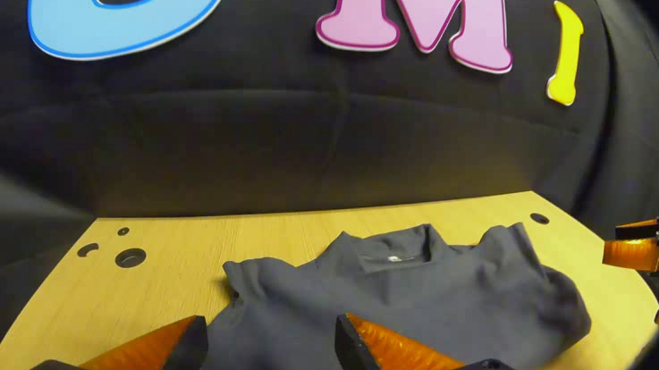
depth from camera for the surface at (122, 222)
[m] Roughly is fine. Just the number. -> 0.44
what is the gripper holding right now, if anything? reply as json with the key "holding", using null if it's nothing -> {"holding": null}
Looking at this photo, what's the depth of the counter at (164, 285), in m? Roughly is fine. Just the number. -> 0.32
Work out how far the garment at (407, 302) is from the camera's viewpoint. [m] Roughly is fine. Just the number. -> 0.33
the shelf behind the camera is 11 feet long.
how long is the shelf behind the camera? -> the shelf behind the camera is 11 feet long.
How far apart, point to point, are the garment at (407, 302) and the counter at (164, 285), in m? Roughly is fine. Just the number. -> 0.32
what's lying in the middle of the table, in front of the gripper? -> a dark grey cloth or garment
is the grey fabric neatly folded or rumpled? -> rumpled
